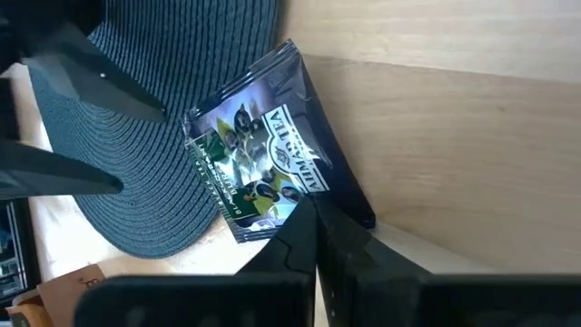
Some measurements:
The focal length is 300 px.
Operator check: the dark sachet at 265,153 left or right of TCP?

Left, as far as I can tell.

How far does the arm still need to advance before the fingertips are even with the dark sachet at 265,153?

Approximately 0.7cm.

